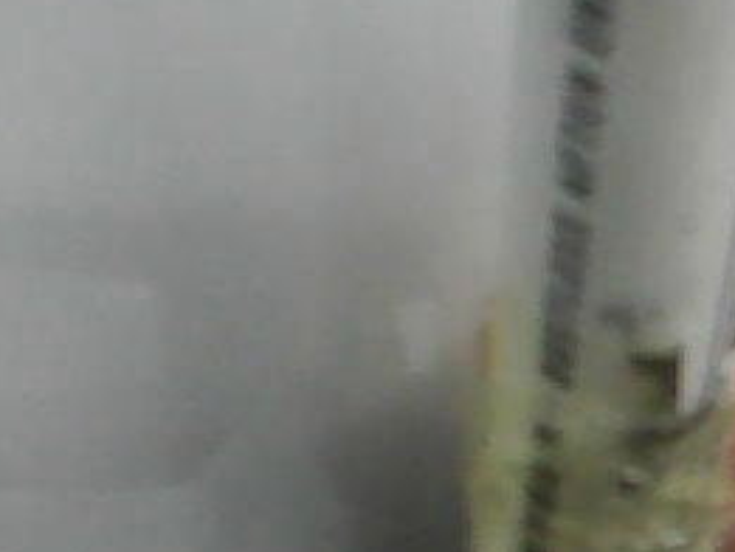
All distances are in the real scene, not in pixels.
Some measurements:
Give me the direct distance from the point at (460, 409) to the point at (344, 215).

around 2 cm

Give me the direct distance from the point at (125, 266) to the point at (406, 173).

around 2 cm

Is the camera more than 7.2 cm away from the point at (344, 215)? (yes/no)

yes

